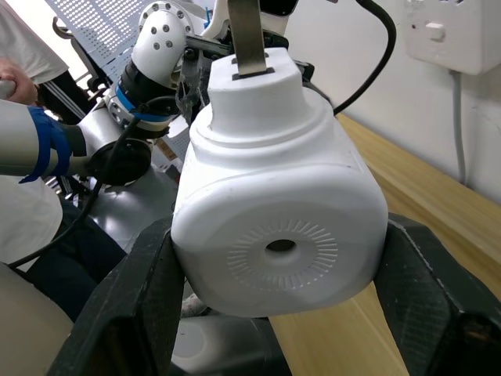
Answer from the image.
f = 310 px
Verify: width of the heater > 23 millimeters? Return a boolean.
True

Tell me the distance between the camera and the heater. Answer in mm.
69

